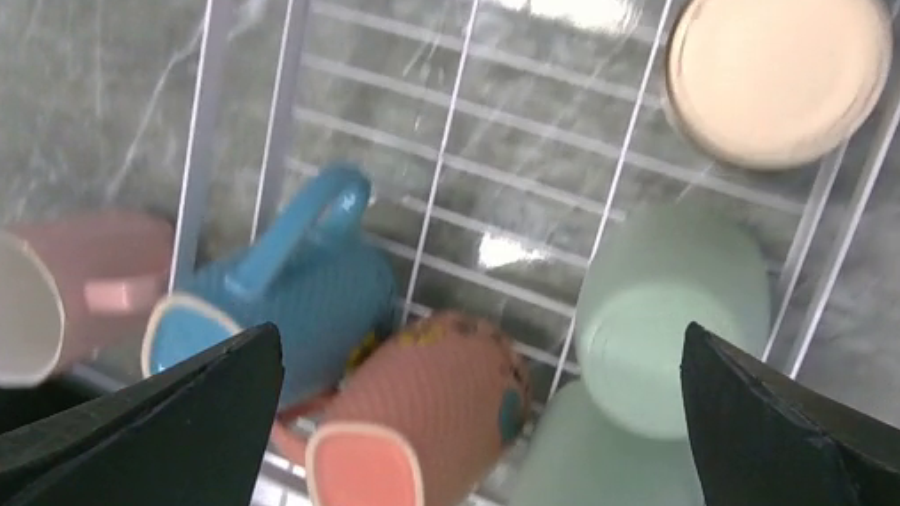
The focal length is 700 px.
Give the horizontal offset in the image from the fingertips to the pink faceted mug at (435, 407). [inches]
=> left: 0.8 in
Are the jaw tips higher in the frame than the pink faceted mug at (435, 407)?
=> yes
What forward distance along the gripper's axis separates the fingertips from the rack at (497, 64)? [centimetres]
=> 23.2 cm
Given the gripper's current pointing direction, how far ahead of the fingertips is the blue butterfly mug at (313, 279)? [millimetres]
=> 107 mm
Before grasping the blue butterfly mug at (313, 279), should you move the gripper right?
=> no
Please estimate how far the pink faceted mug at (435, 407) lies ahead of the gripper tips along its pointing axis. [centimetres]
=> 4.9 cm
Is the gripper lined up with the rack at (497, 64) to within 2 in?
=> no
